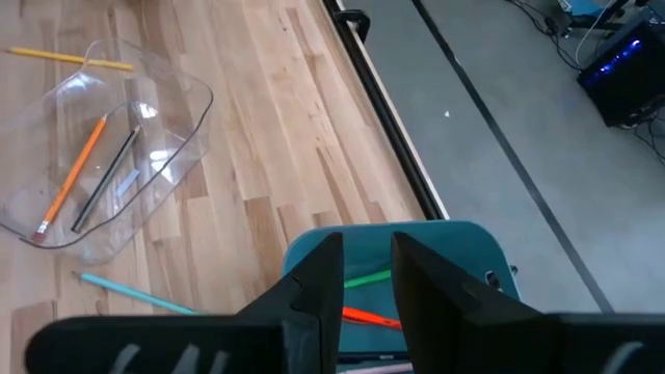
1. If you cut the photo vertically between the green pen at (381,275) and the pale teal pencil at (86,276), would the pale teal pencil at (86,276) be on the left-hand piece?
Yes
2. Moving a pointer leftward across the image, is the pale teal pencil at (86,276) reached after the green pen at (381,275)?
Yes
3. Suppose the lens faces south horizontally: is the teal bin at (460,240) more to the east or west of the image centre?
West
